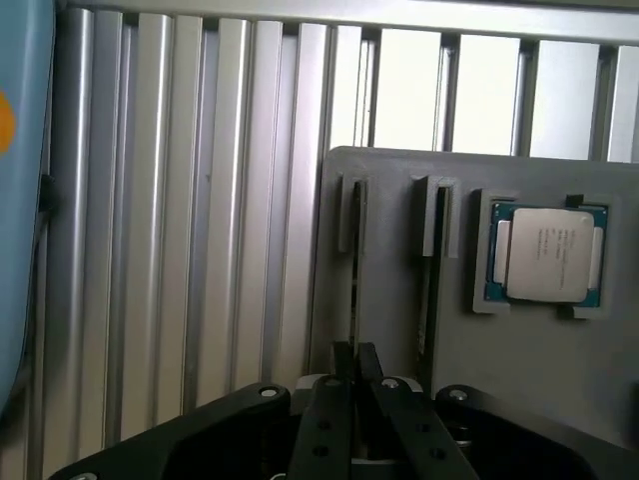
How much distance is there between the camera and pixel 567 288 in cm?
17.7

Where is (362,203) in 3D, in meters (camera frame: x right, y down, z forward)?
(0.018, -0.017, 0.162)

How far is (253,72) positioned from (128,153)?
0.08m

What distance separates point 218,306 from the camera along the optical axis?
0.20 meters

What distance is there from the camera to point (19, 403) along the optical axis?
0.20m

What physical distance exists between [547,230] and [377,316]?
0.09m

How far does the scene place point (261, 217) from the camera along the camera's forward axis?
199mm

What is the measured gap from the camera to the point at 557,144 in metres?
0.20

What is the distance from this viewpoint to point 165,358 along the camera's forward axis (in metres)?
0.20

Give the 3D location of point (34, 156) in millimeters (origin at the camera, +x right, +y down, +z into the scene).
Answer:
(-118, -37, 162)

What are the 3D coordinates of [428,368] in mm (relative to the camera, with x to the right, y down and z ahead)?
(49, 55, 176)

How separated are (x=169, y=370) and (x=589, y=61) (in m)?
0.27

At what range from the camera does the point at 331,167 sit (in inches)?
7.56

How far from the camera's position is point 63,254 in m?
0.20

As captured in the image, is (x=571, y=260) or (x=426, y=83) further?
(x=426, y=83)

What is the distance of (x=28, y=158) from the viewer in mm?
160

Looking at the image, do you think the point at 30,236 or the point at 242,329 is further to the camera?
the point at 242,329

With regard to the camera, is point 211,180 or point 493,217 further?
point 211,180

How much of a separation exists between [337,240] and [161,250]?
3.56 inches

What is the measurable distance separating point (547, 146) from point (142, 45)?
210mm

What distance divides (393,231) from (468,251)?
0.04m
